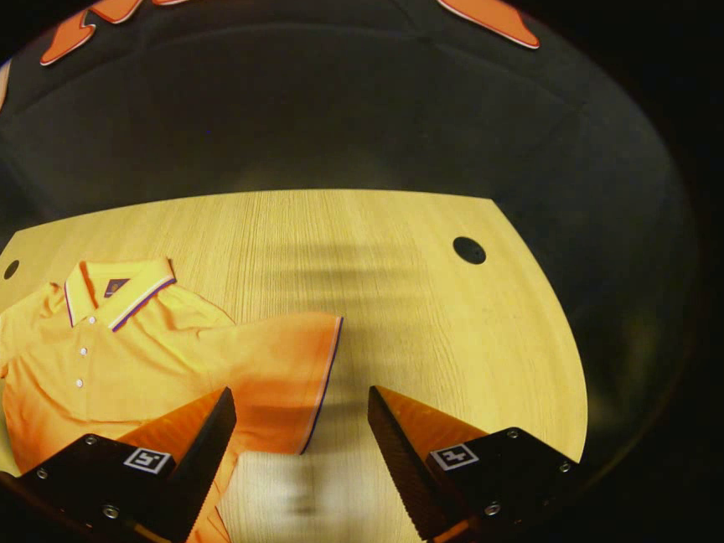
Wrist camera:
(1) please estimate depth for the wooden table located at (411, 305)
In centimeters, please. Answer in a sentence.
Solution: The camera sees the wooden table located at (411, 305) at a depth of 29.2 centimeters.
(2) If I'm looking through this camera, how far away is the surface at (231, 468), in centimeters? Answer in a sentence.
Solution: The surface at (231, 468) is at a depth of 14.4 centimeters.
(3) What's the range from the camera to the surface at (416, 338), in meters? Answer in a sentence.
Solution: The camera sees the surface at (416, 338) at a depth of 0.265 meters.
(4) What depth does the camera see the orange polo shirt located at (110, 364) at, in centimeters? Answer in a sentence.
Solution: From the lens, the orange polo shirt located at (110, 364) is about 16.6 centimeters away.
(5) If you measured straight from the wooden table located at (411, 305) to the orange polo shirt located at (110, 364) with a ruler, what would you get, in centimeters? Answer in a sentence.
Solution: distance from the wooden table located at (411, 305) to the orange polo shirt located at (110, 364) is roughly 33.7 centimeters
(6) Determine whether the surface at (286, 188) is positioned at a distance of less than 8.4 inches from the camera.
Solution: No
